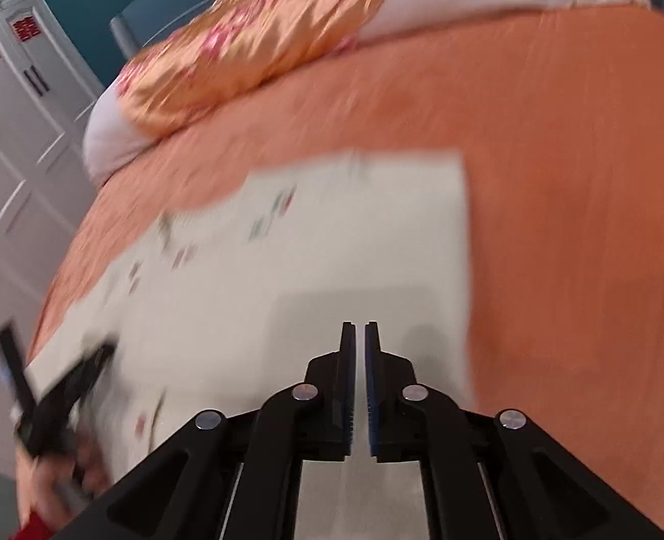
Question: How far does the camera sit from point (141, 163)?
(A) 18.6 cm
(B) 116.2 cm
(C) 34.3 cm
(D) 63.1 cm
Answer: (D)

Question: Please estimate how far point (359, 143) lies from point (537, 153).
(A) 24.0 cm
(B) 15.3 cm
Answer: (B)

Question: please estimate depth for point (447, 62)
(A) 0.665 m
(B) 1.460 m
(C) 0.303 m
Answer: (C)

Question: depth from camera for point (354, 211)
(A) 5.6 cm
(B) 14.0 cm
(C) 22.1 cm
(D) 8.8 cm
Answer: (C)

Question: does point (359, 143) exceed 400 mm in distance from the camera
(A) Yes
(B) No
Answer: (B)

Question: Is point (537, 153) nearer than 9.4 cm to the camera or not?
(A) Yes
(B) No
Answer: (B)

